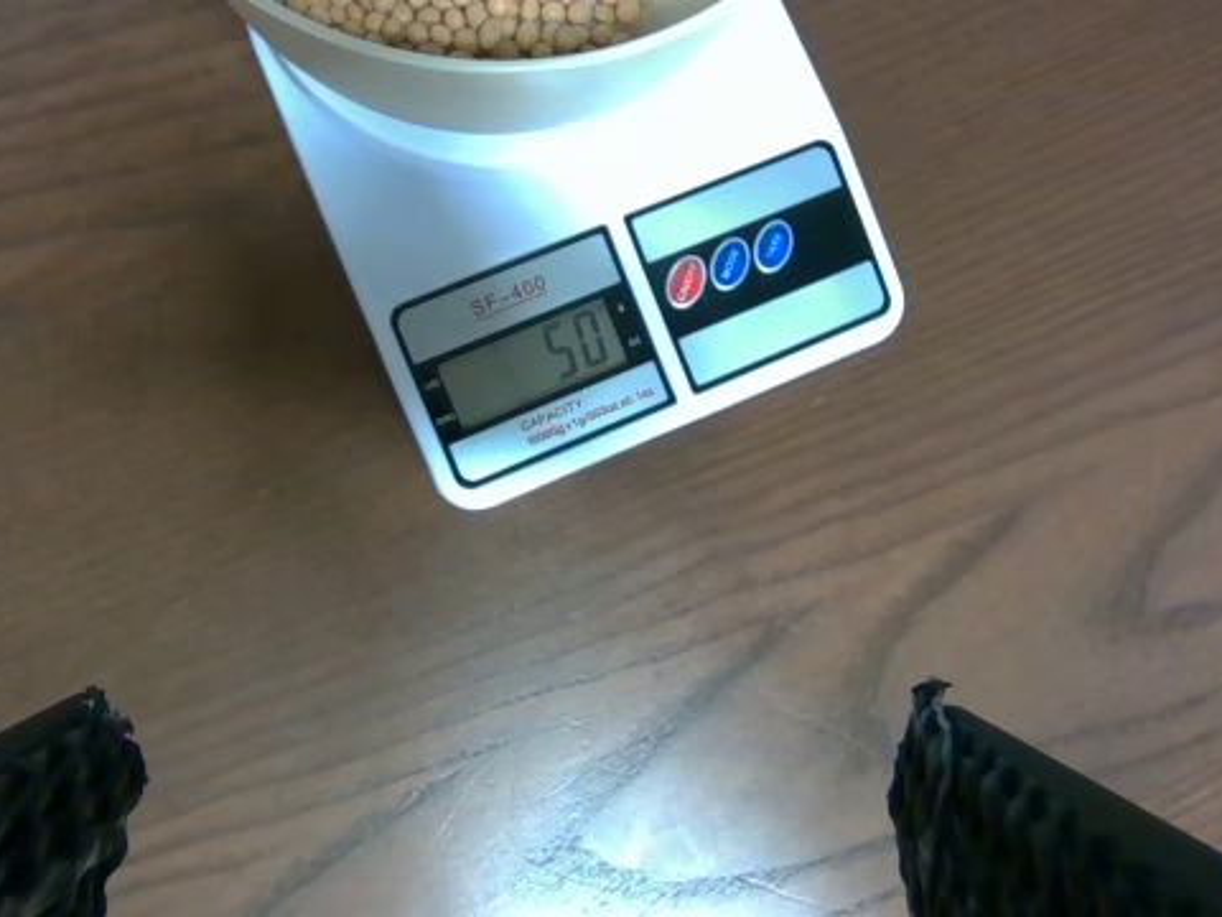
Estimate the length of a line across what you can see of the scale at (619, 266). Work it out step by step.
Actual size ≈ 14.8 cm
Edges: (352, 280), (817, 86)
Size in pixels = sqrt((817 - 352)^2 + (280 - 86)^2) = 504 px
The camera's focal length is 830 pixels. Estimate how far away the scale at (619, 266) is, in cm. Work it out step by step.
Depth = focal length * actual size / size in pixels = 830 * 14.8 / 504 = 24.4 cm
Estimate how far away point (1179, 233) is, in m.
0.27
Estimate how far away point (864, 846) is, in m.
0.24
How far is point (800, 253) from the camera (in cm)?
24.2
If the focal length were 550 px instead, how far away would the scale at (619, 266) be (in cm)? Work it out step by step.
Depth = focal length * actual size / size in pixels = 550 * 14.8 / 504 = 16.2 cm
